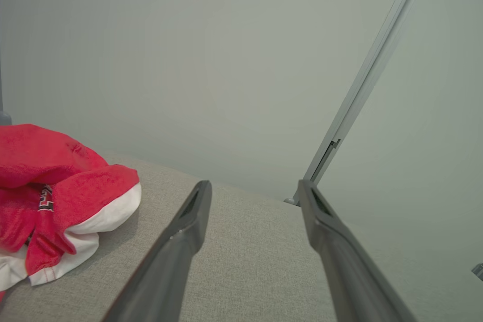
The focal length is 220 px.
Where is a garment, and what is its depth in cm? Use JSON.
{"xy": [54, 197], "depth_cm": 19.2}
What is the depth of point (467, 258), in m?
1.005
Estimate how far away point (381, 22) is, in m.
0.589
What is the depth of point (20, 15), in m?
0.514
